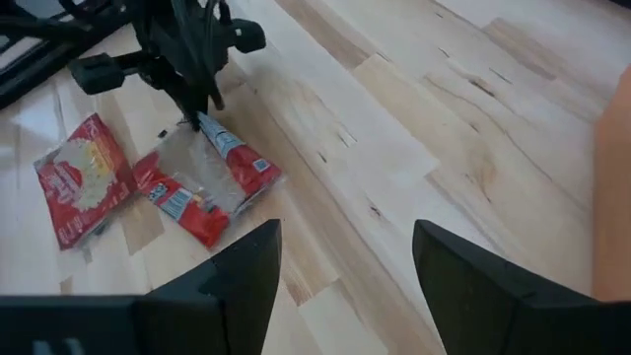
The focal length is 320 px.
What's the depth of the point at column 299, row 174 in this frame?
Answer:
31.5 centimetres
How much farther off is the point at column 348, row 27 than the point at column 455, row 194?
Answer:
11.1 centimetres
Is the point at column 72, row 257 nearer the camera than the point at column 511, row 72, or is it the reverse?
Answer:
The point at column 511, row 72
